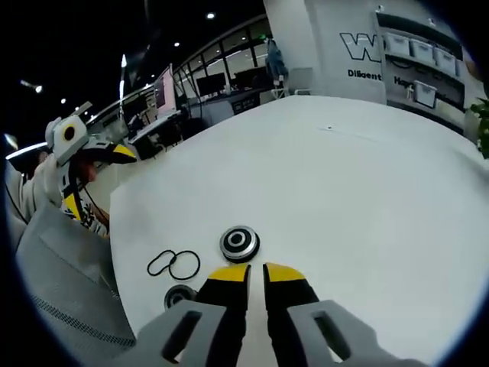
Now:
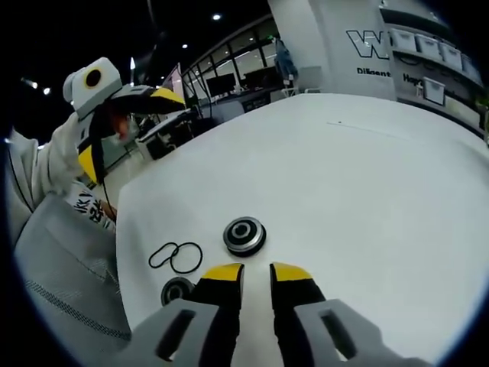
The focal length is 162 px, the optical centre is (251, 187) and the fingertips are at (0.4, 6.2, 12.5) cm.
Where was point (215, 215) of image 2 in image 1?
[209, 222]
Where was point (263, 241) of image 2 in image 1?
[258, 248]
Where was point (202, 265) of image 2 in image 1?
[201, 272]
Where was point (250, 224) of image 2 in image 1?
[244, 233]
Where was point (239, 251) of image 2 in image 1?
[235, 258]
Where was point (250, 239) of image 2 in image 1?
[246, 247]
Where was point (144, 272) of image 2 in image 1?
[143, 279]
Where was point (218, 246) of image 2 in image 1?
[215, 254]
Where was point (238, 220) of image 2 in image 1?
[233, 229]
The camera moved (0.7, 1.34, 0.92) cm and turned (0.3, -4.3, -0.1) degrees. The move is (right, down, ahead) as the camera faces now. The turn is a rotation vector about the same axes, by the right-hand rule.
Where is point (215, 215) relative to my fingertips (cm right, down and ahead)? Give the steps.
Match in image 1: (209, 222)
Lens distortion: small
Without the rotation = (209, 222) rotated by (-0.3, 4.3, 0.1) degrees = (222, 222)
Shift in x = 222 - 215 = 7 px, too small to triangulate
Depth by eye ≈ 21.6 cm
Right of the camera = (x - centre x) · depth / focal length = (215 - 251) · 21.6 / 162 = -4.8 cm
Down from the camera = (y - centre y) · depth / focal length = (215 - 187) · 21.6 / 162 = 3.7 cm
Offset = (right, down, depth) - fingertips = (-4.8, 3.7, 21.6) - (0.4, 6.2, 12.5) = (-5.2, -2.5, 9.1) cm
If I closed now, would that point be between the fingertips? no
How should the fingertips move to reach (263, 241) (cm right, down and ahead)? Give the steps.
Match in image 1: (258, 248)
Lens distortion: small
Without the rotation = (258, 248) rotated by (-0.3, 4.3, 0.1) degrees = (270, 249)
Shift in y = 249 - 241 = 8 px, too small to triangulate
Depth by eye ≈ 15.4 cm
Right of the camera ≈ 1.2 cm
Down from the camera ≈ 5.3 cm
Offset = (right, down, depth) - fingertips = (1.2, 5.3, 15.4) - (0.4, 6.2, 12.5) = (0.8, -0.9, 2.9) cm
If I closed now, would that point be between the fingertips? no
